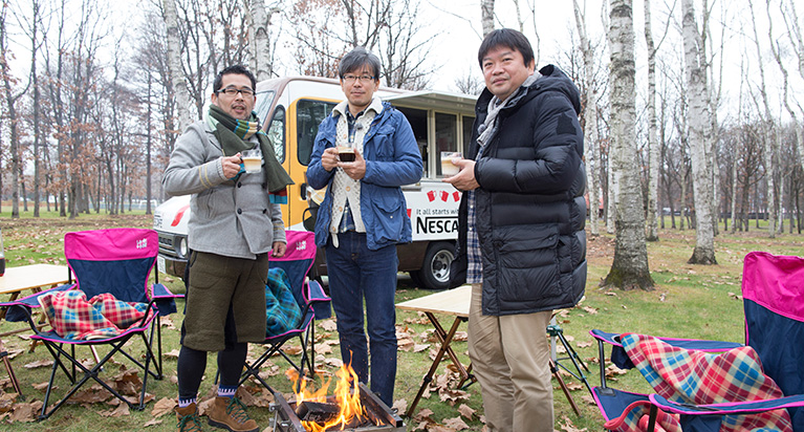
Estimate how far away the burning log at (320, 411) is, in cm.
208.4
